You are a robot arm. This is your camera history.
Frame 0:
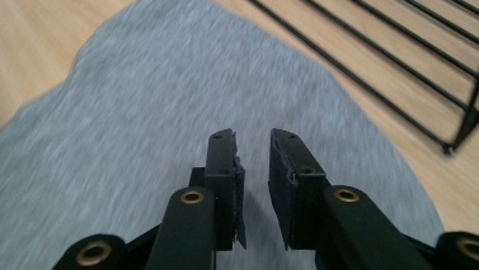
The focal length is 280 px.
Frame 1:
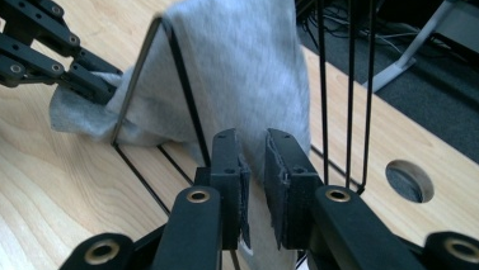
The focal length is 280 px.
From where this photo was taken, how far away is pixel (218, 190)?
It's 69 millimetres away.
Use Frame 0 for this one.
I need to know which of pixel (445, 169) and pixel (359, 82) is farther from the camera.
My answer is pixel (359, 82).
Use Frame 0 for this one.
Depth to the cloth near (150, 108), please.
Roughly 146 millimetres from the viewpoint.
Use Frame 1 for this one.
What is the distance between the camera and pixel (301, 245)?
Approximately 81 millimetres.
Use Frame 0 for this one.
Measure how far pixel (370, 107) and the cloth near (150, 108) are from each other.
Estimated: 123 millimetres.
